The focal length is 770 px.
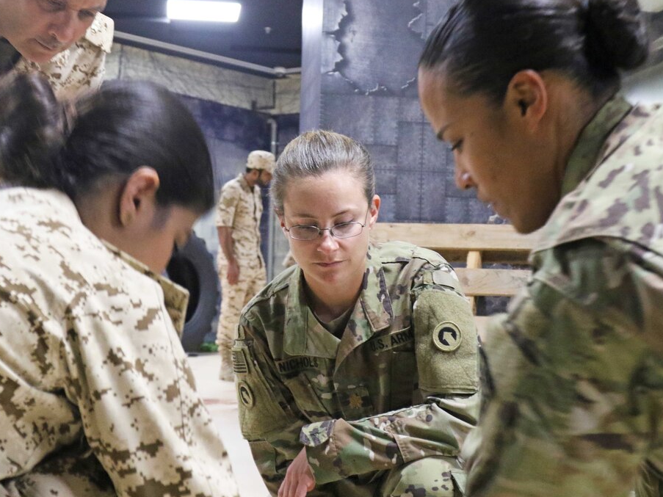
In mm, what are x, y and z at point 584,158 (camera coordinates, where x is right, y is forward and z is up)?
(305, 926, 108)

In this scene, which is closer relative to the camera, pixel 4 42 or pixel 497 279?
pixel 4 42

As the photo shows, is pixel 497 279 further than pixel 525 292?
Yes

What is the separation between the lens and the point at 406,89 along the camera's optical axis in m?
4.33

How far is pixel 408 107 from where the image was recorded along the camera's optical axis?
14.2 ft

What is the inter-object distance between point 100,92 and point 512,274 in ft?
9.38

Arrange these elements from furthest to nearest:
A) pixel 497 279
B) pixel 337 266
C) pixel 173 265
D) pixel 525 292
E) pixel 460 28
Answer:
pixel 173 265 > pixel 497 279 > pixel 337 266 > pixel 460 28 > pixel 525 292

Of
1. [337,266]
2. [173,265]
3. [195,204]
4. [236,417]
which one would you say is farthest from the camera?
[173,265]

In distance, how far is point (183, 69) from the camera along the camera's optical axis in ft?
29.0

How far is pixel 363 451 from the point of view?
165cm

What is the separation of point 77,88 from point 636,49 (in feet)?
5.38

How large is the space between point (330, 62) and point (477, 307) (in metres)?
1.60

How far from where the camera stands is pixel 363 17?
14.2 ft

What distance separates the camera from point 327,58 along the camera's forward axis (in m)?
4.33

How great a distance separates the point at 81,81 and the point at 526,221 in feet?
5.17

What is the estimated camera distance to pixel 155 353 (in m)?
1.08

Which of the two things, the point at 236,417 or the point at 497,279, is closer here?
the point at 497,279

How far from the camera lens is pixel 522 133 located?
3.12 feet

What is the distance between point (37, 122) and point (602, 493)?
933mm

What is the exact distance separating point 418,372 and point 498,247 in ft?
7.07

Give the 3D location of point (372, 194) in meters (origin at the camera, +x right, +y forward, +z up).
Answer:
(0.10, 1.93, 0.14)

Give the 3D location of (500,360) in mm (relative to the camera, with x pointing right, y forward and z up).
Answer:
(180, 817, -120)

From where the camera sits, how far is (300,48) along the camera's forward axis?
901 centimetres
